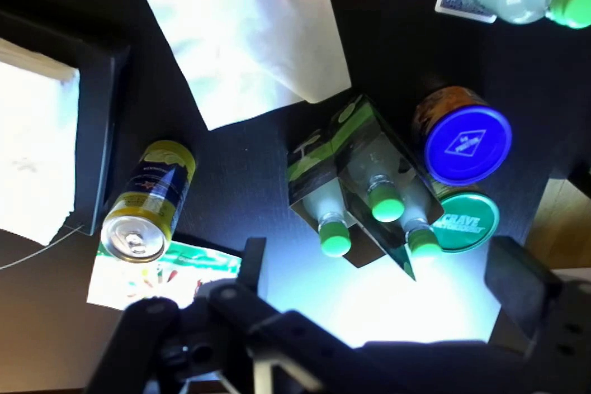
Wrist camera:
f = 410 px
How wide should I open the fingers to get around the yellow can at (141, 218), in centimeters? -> Maybe 5.3 cm.
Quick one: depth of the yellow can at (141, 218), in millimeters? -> Around 343 mm.
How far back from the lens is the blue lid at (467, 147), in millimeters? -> Somewhere near 409 mm.
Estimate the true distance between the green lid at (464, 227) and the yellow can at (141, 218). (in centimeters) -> Looks like 34.6 cm.
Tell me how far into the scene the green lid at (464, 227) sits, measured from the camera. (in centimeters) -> Estimated at 47.1 cm.
